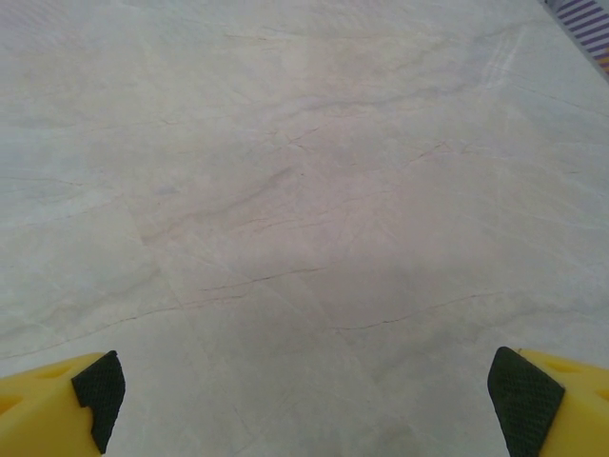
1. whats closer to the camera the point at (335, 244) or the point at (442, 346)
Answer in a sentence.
The point at (442, 346) is closest.
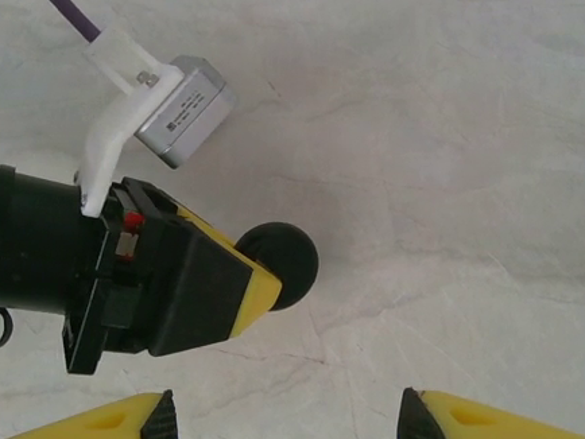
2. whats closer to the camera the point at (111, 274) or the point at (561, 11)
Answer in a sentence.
The point at (111, 274) is closest.
